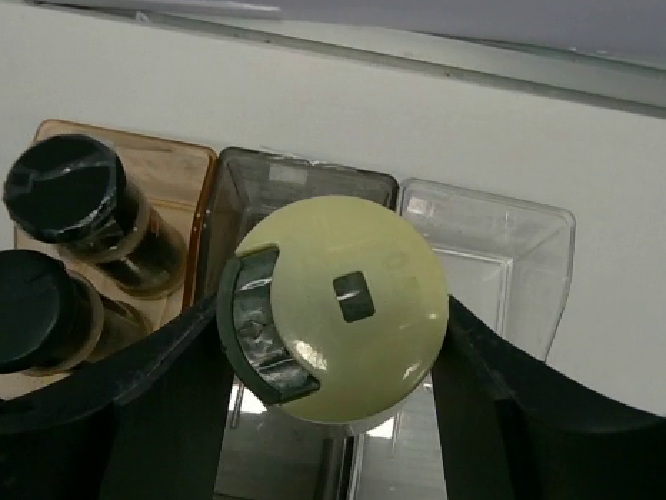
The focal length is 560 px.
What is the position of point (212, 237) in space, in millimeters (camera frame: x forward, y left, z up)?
(247, 52, 5)

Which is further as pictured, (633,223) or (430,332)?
(633,223)

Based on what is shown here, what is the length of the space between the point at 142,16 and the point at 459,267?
0.849ft

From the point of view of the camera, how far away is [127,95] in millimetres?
330

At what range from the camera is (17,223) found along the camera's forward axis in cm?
19.3

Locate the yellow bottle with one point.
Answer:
[348,297]

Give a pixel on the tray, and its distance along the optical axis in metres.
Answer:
[533,222], 0.312 metres

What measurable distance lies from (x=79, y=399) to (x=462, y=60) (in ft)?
1.079

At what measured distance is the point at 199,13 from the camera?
36.3cm

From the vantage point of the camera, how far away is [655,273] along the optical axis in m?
0.305

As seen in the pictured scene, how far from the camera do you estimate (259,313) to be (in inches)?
4.56

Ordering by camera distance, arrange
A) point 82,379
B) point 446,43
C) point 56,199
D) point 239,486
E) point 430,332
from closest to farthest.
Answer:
point 82,379 < point 430,332 < point 56,199 < point 239,486 < point 446,43

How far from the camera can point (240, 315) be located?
11.6cm

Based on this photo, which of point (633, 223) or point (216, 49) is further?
point (216, 49)

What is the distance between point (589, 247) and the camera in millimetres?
309

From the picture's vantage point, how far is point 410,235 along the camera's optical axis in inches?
4.72

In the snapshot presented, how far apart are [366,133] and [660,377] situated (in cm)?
20.9

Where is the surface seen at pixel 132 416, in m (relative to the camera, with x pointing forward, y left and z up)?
(0.081, 0.029, -0.024)

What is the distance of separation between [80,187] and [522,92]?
26.8 cm
